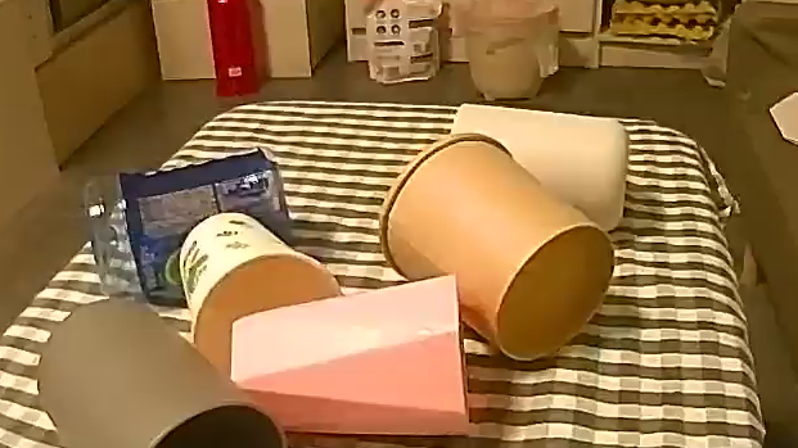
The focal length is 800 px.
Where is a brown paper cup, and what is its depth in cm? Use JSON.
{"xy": [468, 213], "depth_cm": 35.9}
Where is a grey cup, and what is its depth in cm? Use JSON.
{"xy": [133, 398], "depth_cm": 25.7}
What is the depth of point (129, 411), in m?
0.25
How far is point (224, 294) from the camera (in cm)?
32.3
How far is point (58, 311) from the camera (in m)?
0.40
